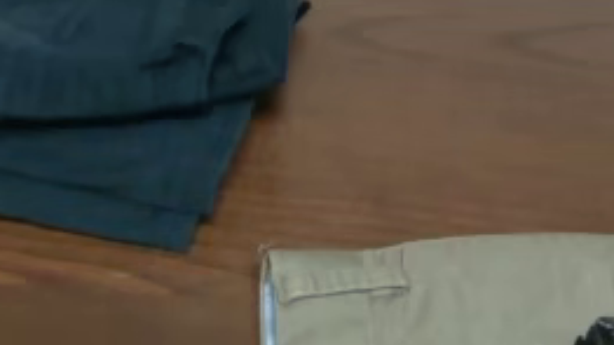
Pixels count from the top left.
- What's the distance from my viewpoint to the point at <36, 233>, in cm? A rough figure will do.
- Approximately 34 cm
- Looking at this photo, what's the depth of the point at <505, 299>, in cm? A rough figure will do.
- Approximately 34 cm
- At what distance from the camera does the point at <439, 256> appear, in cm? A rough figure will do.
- Approximately 35 cm
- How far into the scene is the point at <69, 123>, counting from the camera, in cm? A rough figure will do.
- Approximately 37 cm
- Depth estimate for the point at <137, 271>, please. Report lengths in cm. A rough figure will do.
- Approximately 33 cm
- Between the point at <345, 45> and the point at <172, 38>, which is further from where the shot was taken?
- The point at <345, 45>
